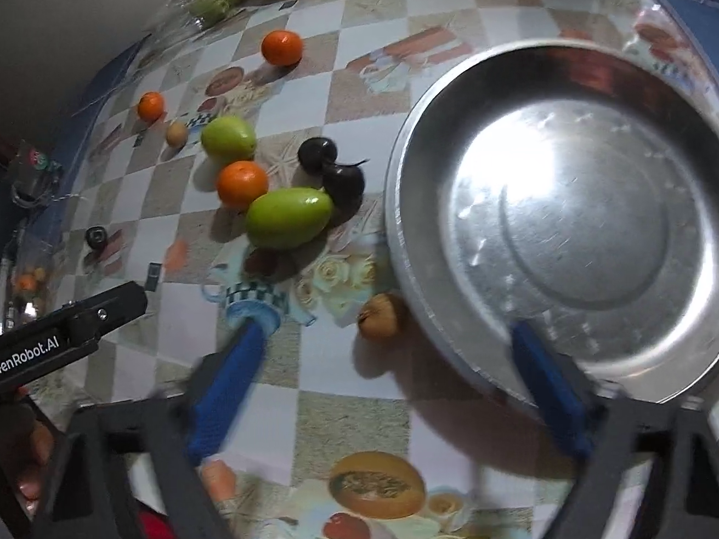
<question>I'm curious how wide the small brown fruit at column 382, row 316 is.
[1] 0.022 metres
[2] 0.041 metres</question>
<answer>[1]</answer>
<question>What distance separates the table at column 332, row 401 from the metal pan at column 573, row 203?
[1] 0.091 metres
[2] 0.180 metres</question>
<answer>[2]</answer>
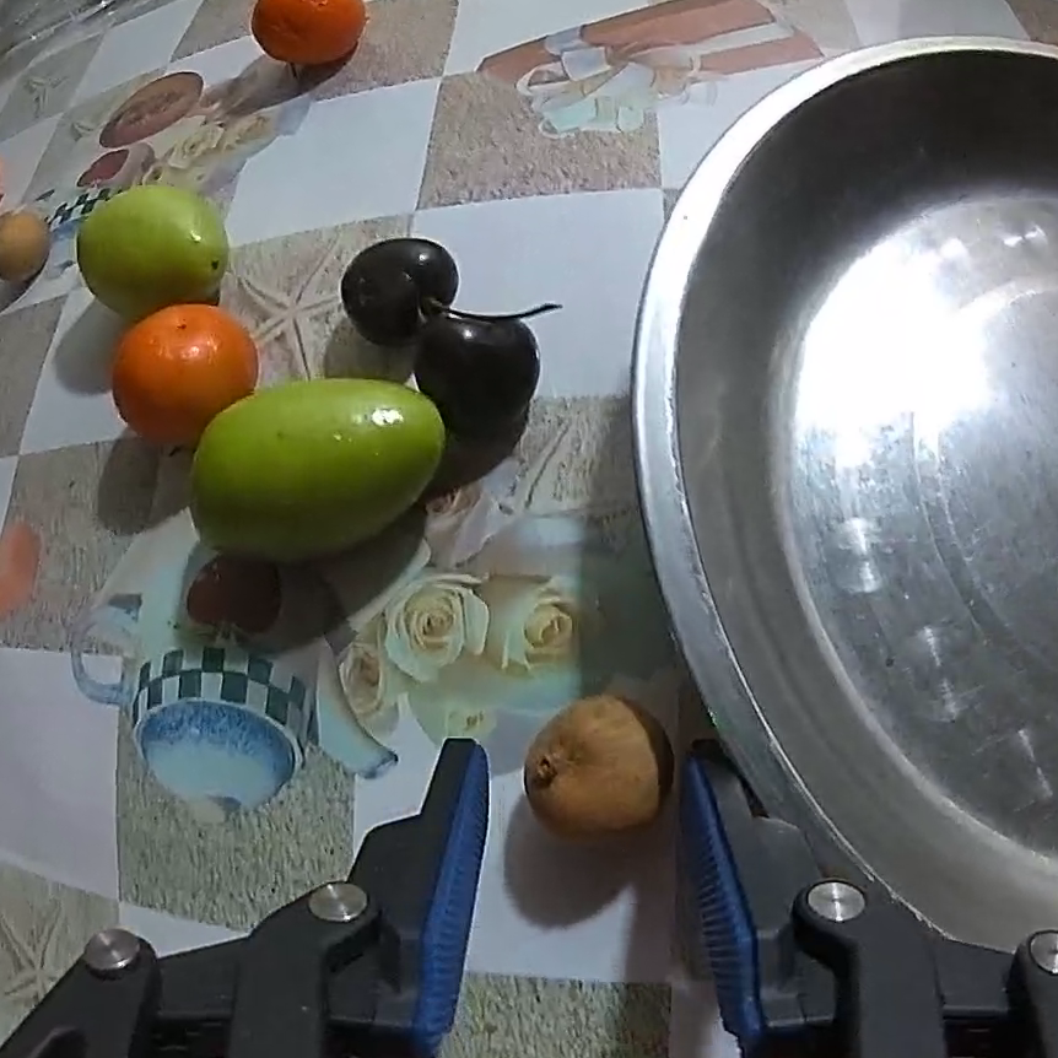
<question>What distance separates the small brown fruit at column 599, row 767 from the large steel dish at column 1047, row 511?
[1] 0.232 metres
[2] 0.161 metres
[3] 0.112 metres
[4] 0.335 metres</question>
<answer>[3]</answer>
